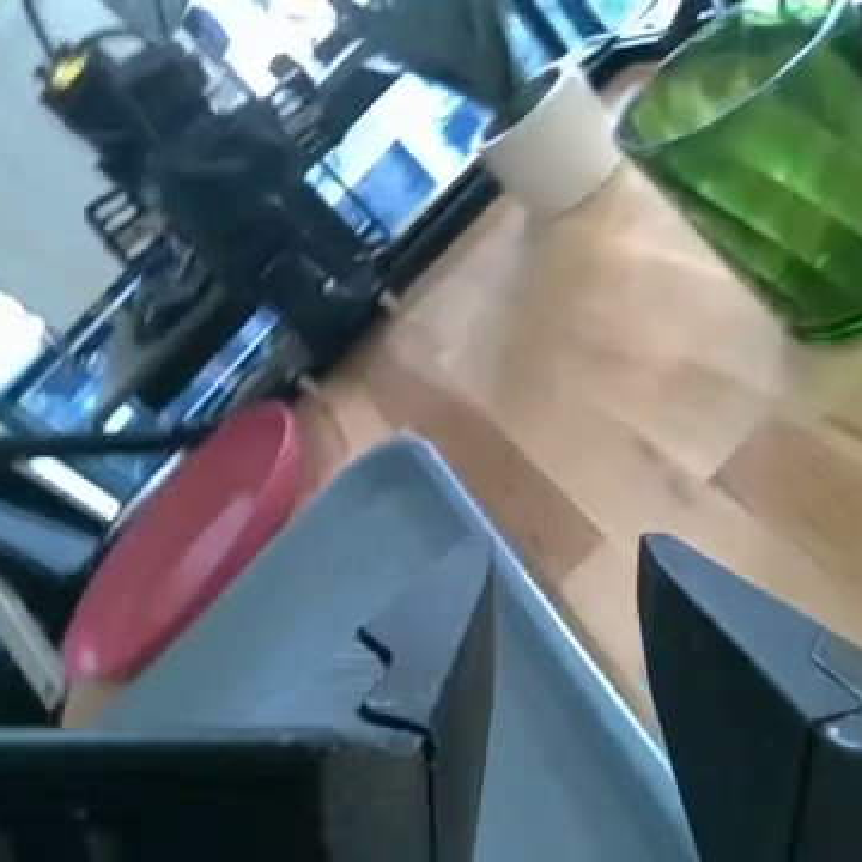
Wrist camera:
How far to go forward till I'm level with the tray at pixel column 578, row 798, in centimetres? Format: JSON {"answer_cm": 10.1}
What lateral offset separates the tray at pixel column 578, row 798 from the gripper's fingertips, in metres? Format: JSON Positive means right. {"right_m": 0.015}
